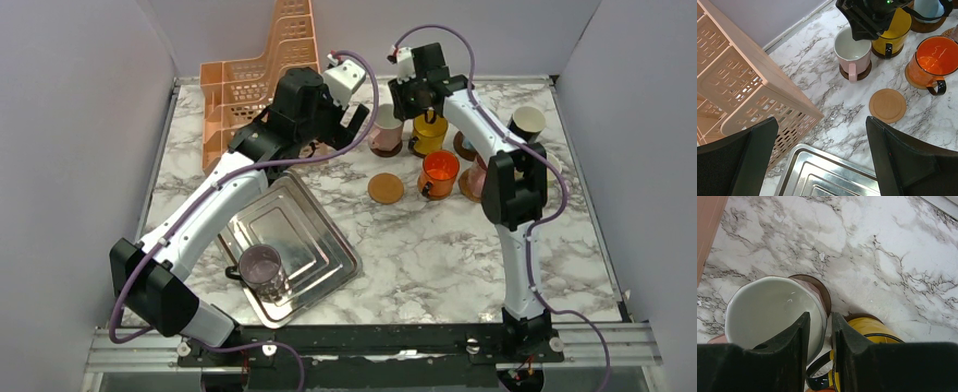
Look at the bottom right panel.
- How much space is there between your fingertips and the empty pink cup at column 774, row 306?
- 6.6 centimetres
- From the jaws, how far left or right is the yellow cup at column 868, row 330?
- right: 4.7 centimetres
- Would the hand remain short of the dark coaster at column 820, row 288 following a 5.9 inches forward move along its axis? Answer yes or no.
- no
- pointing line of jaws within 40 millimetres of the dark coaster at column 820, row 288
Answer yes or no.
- no
